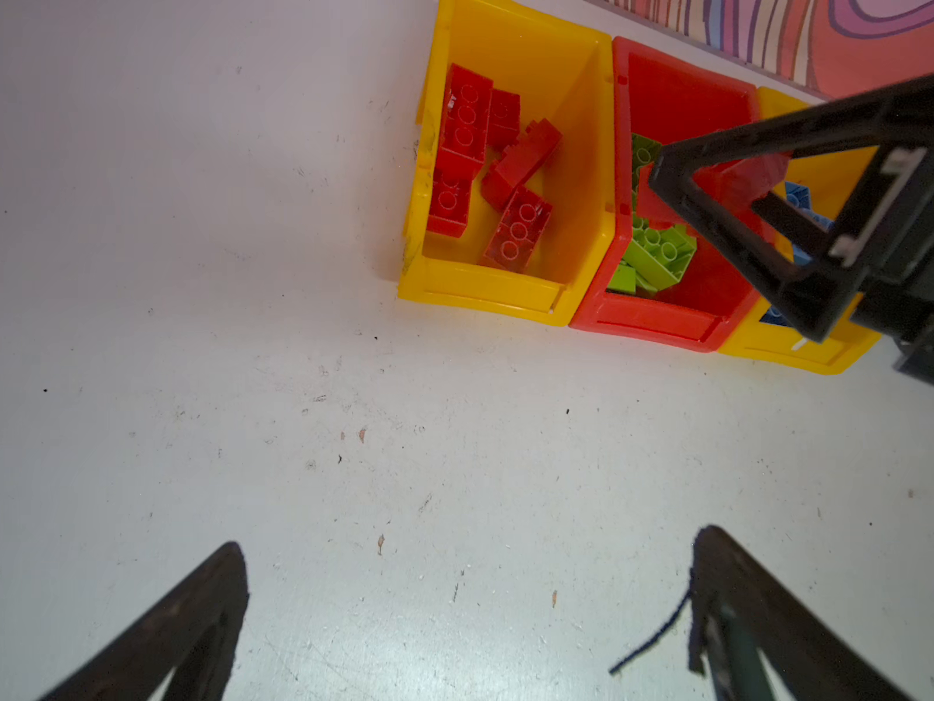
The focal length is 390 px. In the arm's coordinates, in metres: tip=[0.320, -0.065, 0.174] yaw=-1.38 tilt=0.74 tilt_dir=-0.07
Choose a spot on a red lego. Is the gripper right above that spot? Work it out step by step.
Red lego: at (524, 156)
Spot straight below the gripper: (371, 497)
Offset right in the image ≈ 0.097 m
Offset up in the image ≈ 0.220 m
Image right, in the arm's axes = (cos(yaw), sin(yaw)) = (cos(-1.38), sin(-1.38)) = (0.190, -0.982)
Image up, in the arm's axes = (-sin(yaw), cos(yaw)) = (0.982, 0.190)
Move = offset right × image right + offset up × image up = 0.097 × (0.190, -0.982) + 0.220 × (0.982, 0.190) = (0.234, -0.053) m
Goal = tip + move = (0.320, -0.065) + (0.234, -0.053) = (0.554, -0.118) m
Length of the move = √(0.234² + (-0.053)²) = 0.240 m
Lined up (within 0.02 m)? 0.240 ≥ 0.02, so no
